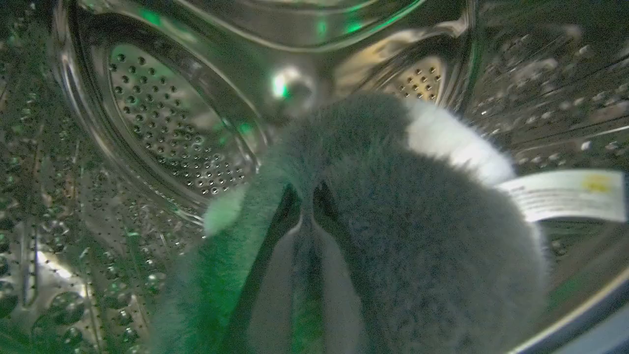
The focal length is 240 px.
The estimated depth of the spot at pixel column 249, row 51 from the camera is 30.0 cm.
